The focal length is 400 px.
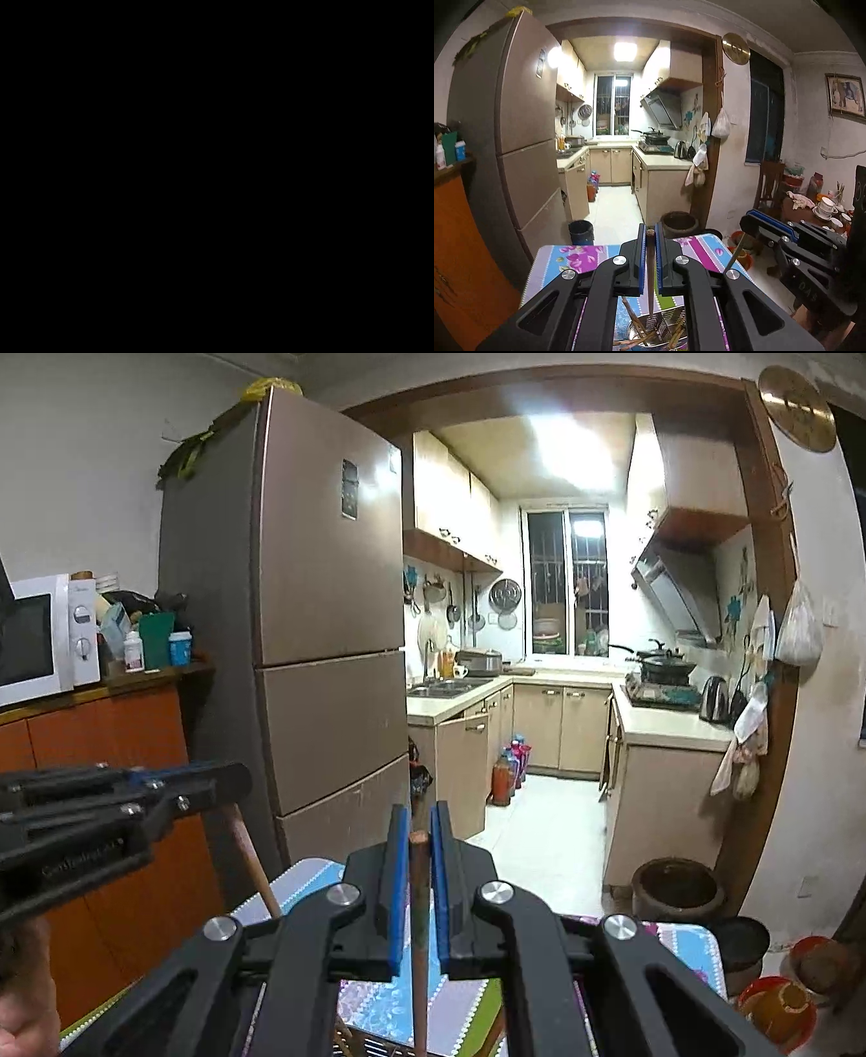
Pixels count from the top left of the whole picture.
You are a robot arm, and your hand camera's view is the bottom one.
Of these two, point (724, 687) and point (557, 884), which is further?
point (557, 884)

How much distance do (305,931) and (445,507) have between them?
2332 mm

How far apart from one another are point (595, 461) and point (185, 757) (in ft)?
9.121

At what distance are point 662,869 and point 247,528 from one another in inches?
69.57

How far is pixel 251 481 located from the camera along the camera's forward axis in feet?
2.396

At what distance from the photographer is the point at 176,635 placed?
2.549 ft

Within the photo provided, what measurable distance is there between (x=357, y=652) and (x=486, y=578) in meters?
2.567

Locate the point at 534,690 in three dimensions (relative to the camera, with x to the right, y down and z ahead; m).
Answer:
(0.775, -0.111, 2.959)

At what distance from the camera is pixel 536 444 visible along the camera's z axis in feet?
6.629

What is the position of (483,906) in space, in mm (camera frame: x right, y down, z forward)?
(11, 41, 74)

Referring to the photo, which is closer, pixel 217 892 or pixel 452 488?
pixel 217 892

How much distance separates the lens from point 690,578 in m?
1.648

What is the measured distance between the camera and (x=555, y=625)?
3.338 metres

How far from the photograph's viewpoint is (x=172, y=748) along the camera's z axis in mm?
814

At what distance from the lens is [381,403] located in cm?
123.9

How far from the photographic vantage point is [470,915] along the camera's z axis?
7.5cm

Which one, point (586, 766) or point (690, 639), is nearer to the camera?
point (690, 639)
